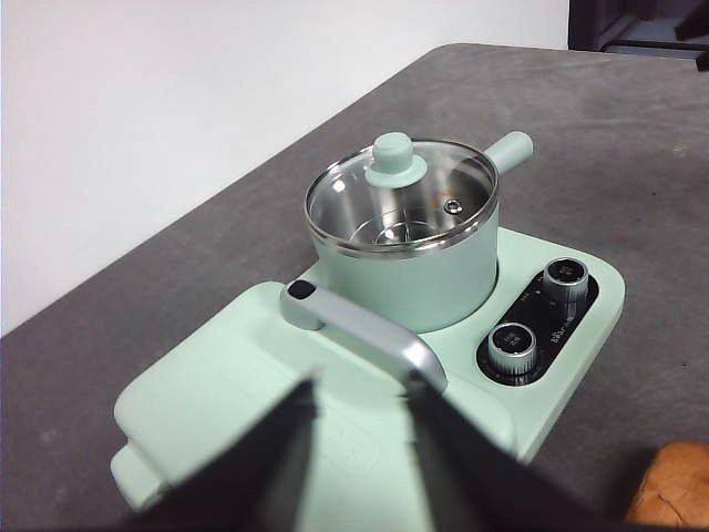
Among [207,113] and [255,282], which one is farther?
[207,113]

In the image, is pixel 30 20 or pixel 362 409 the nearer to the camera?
pixel 362 409

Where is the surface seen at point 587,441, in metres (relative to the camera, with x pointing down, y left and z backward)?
(0.128, -0.165, -0.371)

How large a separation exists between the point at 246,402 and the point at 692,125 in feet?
2.13

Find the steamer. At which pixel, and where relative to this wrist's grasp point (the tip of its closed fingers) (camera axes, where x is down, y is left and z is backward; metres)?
[404, 267], offset (-0.029, -0.029, -0.238)

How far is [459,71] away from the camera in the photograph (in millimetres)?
917

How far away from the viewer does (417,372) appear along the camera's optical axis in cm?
31.0

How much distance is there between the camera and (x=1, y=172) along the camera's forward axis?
550mm

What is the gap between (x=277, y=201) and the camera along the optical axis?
708 millimetres

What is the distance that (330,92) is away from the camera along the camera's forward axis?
863 millimetres

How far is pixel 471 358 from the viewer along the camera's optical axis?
0.37 m

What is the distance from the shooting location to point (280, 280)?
576 millimetres

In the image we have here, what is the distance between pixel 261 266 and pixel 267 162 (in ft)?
0.85

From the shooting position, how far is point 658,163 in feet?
1.99

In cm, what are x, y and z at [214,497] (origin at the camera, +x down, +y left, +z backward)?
(3.3, 2.1, -7.3)

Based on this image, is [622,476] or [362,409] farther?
[622,476]

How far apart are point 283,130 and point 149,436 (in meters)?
0.58

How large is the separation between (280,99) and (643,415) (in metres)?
0.65
